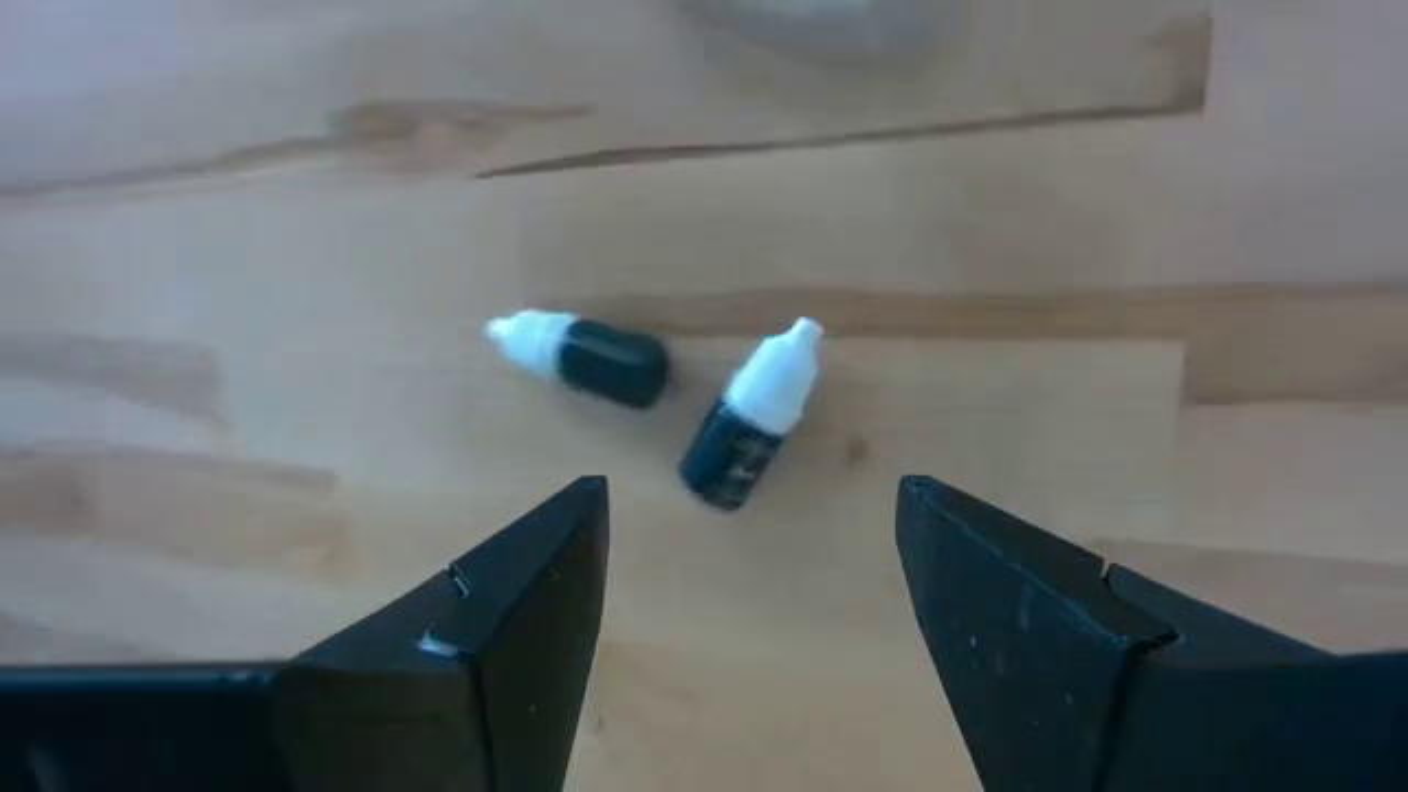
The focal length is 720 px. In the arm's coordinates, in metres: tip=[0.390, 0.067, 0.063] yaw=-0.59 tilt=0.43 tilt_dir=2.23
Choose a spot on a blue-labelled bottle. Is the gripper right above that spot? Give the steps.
Blue-labelled bottle: at (751, 421)
Spot straight below the gripper: (863, 413)
Gap right in the image ≈ -0.022 m
Gap up in the image ≈ 0.000 m
Image right, in the arm's axes = (cos(yaw), sin(yaw)) = (cos(-0.59), sin(-0.59)) = (0.831, -0.556)
Image up, in the arm's axes = (-sin(yaw), cos(yaw)) = (0.556, 0.831)
Move = gap right × image right + gap up × image up = -0.022 × (0.831, -0.556) + 0.000 × (0.556, 0.831) = (-0.018, 0.012) m
Goal = tip + move = (0.390, 0.067) + (-0.018, 0.012) = (0.372, 0.079) m
Length of the move = √((-0.018)² + 0.012²) = 0.022 m
Lined up (within 0.02 m)? 0.022 ≥ 0.02, so no
